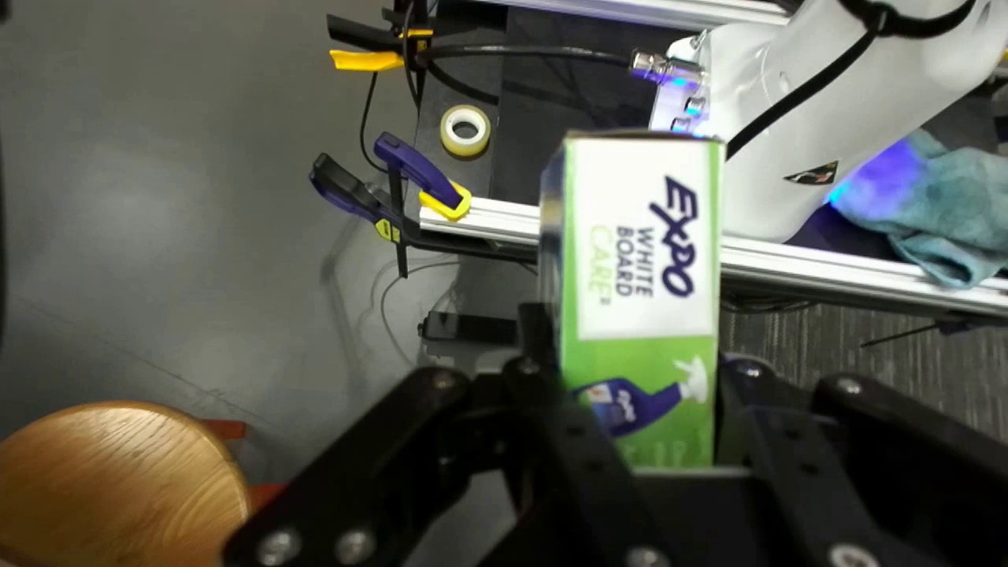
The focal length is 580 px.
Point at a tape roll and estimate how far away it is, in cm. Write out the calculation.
Location: (465, 130)
Opposite edges: (465, 105), (465, 158)
Apparent size = 158 − 105 = 53 px
Physical size ≈ 5.1 cm
Distance = focal length × physical size ÷ apparent size = 580 × 5.1 ÷ 53 = 55.8 cm
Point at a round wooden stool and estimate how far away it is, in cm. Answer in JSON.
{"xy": [117, 489], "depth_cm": 65.5}
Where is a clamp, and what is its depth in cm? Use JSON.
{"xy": [426, 178], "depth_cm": 44.4}
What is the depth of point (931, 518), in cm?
10.5
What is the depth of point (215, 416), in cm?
134.6
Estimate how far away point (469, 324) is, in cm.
139.5
